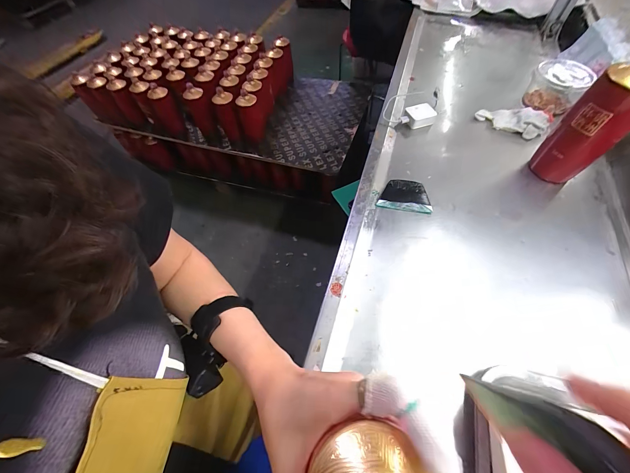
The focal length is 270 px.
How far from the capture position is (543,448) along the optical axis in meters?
0.087

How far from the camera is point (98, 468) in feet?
0.513

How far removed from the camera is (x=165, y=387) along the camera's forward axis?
21.0 centimetres

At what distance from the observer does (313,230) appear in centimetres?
135.1

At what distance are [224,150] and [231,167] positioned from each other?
133 mm

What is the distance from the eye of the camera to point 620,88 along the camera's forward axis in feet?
1.268

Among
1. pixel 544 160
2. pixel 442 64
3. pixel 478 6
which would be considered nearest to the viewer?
pixel 544 160

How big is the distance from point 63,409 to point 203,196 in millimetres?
1344

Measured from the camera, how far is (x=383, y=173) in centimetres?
49.4

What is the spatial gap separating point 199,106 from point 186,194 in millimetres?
520

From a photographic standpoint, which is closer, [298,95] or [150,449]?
[150,449]

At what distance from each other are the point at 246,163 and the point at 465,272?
3.183 feet

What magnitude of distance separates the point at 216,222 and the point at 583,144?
1263mm

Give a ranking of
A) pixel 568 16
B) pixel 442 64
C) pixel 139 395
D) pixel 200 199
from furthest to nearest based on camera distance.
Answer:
pixel 200 199, pixel 568 16, pixel 442 64, pixel 139 395

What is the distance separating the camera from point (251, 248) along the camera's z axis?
4.180 feet

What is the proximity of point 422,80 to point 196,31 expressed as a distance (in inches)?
40.73

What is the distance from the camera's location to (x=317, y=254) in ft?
3.790

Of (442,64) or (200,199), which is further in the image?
(200,199)

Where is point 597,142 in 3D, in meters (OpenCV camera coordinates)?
(0.451, -0.149, 0.429)

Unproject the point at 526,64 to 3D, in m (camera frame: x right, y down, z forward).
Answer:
(0.644, -0.525, 0.819)

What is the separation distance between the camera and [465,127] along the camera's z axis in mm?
610

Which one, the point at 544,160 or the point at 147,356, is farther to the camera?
the point at 544,160

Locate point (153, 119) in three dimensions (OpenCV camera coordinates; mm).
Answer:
(-660, -479, 1101)
